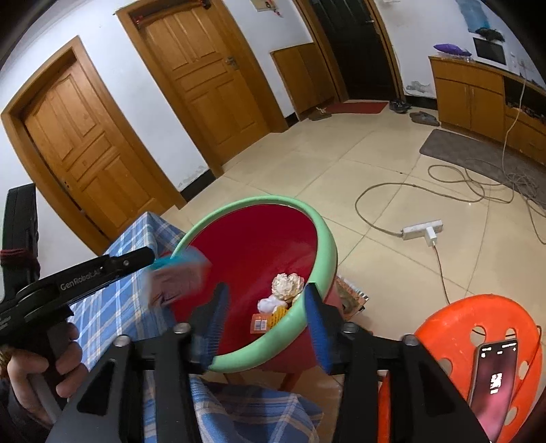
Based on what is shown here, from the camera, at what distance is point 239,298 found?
0.418 metres

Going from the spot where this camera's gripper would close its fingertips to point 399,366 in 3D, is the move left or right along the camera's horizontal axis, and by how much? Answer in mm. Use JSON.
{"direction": "right", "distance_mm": 50}

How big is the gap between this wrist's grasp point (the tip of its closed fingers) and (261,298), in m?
0.332

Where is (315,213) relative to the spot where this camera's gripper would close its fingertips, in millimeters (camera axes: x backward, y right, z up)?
(-103, 51, 59)

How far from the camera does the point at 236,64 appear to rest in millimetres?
1654

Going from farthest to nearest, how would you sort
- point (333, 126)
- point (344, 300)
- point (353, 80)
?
point (353, 80) → point (333, 126) → point (344, 300)

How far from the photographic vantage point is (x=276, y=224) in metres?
0.325

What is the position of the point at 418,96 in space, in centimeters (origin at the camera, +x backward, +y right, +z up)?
(-136.3, 149.7, 136.6)

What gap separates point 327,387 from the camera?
1.518 ft

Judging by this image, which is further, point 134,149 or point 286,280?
point 134,149

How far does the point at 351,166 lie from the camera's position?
1189 mm

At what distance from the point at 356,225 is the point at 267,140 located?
61.98 inches

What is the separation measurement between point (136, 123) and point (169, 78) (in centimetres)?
53.8

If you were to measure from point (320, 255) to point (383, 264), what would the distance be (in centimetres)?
64.4

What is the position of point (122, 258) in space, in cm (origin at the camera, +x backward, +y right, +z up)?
(-14.7, -12.4, -2.2)

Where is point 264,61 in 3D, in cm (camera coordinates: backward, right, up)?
(-161.5, -3.6, 174.4)

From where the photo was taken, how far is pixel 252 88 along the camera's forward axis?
1851 mm

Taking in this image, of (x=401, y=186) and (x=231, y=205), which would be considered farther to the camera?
(x=401, y=186)

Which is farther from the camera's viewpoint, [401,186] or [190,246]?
[401,186]

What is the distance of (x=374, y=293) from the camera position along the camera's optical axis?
2.110ft

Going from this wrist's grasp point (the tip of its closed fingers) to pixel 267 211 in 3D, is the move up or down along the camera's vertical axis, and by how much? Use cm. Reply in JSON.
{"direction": "up", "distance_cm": 6.9}

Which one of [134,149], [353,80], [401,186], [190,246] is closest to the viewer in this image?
[190,246]

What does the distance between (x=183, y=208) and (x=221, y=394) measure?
1.770m

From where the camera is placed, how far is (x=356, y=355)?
61 millimetres

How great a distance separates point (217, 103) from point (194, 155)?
2.085 ft

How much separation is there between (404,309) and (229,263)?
0.577 metres

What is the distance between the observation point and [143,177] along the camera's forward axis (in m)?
1.664
